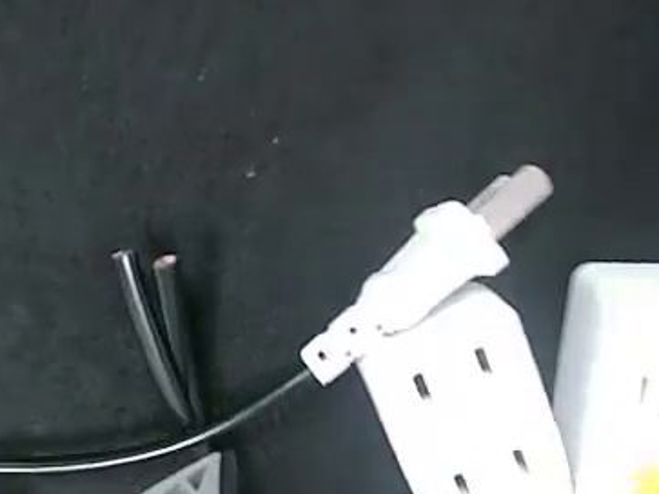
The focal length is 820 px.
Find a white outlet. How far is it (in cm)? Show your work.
Pixel: (456, 385)
Endpoints: (398, 463), (547, 401)
Apparent span = √((547 − 398)² + (463 − 401)²) = 161 px
Physical span ≈ 2.9 cm
Depth = focal length × physical span / apparent span = 820 × 2.9 / 161 = 14.8 cm
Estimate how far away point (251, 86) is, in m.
0.150
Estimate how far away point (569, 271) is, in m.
0.164
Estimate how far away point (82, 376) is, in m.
0.162
